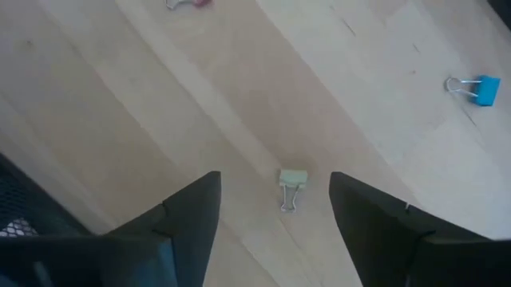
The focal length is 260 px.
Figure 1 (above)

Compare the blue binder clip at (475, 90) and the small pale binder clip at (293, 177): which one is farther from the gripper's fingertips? The blue binder clip.
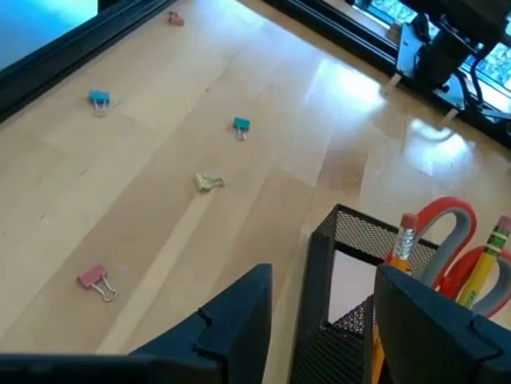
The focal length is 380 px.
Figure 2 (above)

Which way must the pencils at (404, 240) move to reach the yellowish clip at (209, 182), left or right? Left.
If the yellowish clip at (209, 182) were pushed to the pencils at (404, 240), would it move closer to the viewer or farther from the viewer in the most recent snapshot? Closer.
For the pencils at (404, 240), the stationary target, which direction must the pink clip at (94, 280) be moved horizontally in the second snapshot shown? Right.
